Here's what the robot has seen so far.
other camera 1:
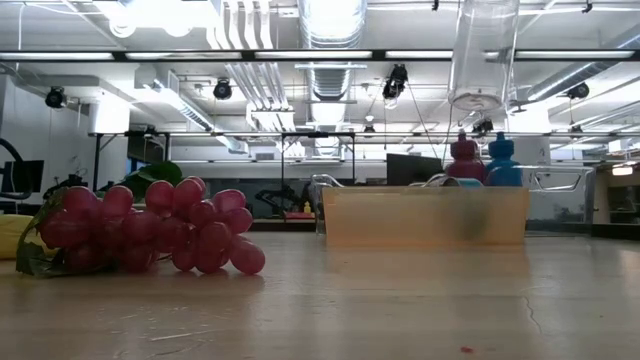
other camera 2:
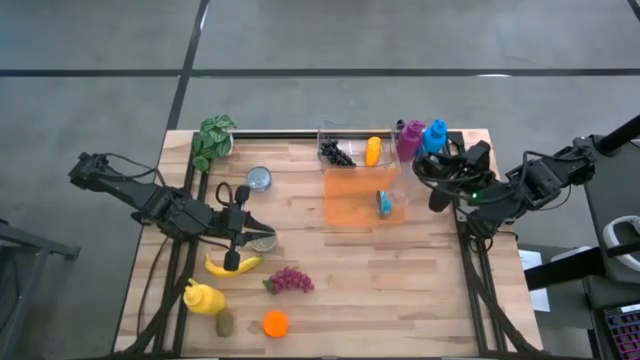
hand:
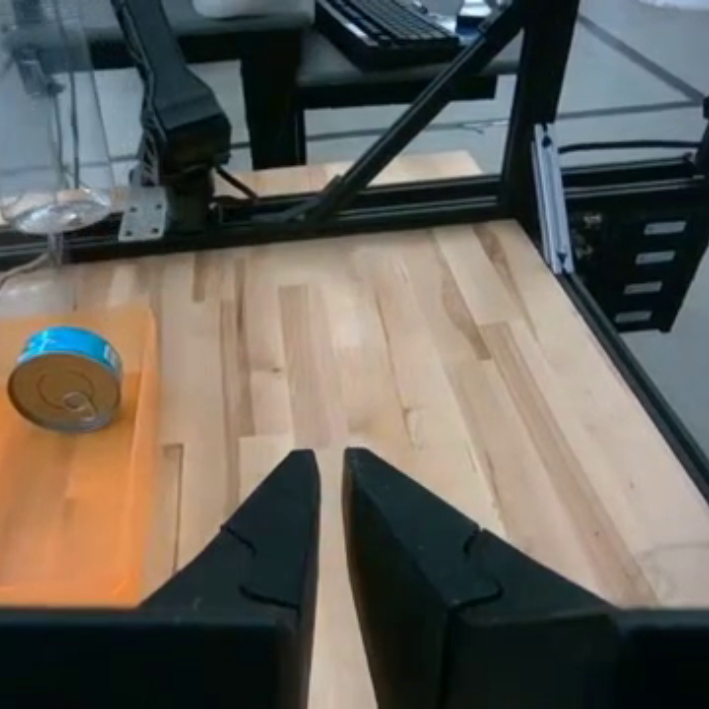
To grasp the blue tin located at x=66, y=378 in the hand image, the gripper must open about 8.3 cm.
